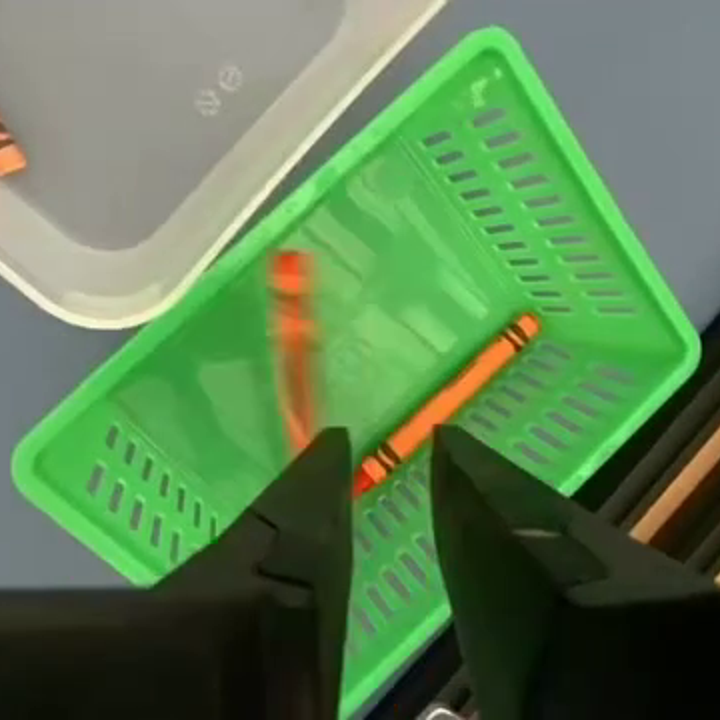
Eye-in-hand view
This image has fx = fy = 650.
**Question:** State the distance between the gripper fingertips and the green bin at <371, 403>. Tell me briefly.
**Answer:** 4.5 inches away.

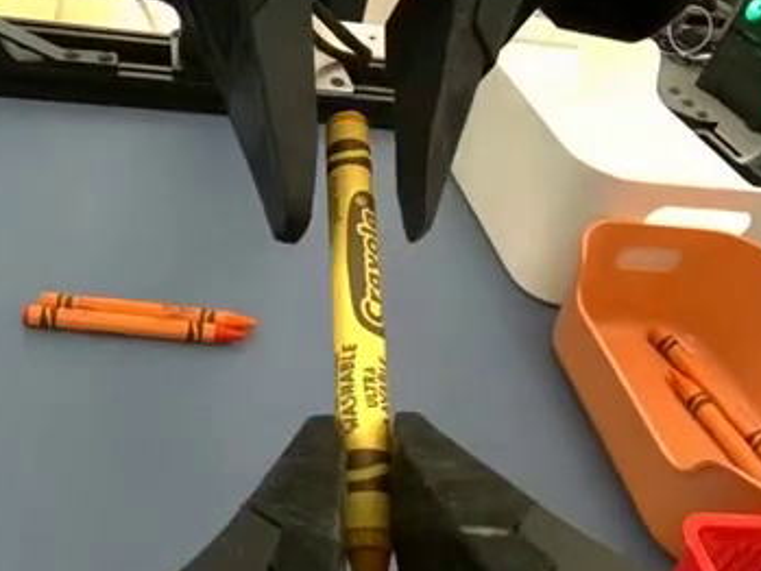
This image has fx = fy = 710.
**Question:** State the distance between the gripper fingertips and the yellow crayon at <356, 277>. Tell me briefly.
**Answer:** 1.3 inches away.

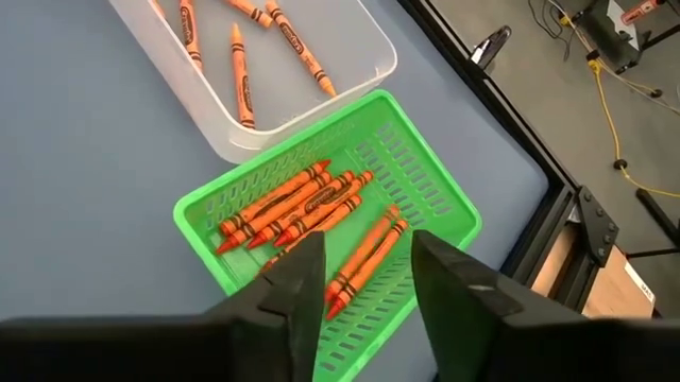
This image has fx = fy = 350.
**Question:** State the distance between the gripper fingertips and the green bin at <213, 229>. Tell me briefly.
**Answer:** 5.0 inches away.

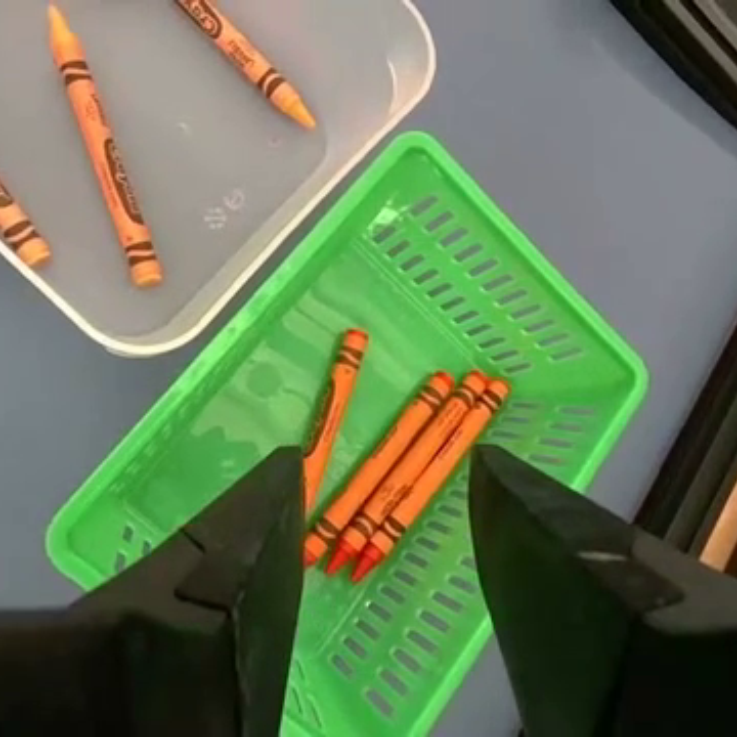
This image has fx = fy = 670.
**Question:** State the distance between the gripper fingertips and the green bin at <537, 349>. Tell me briefly.
**Answer:** 5.6 inches away.

